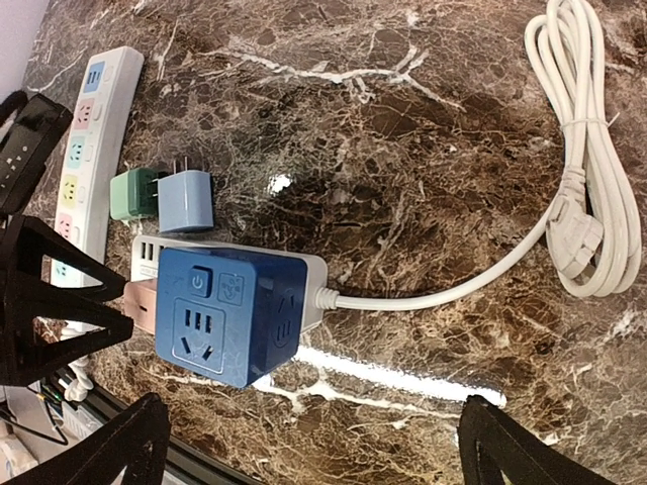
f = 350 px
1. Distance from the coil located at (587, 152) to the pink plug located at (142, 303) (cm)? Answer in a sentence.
The segment joining the pink plug located at (142, 303) and the coil located at (587, 152) has a length of 26.6 cm.
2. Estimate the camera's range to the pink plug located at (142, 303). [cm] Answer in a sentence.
The pink plug located at (142, 303) sits 18.7 cm from the camera.
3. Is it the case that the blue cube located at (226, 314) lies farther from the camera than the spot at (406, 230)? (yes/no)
no
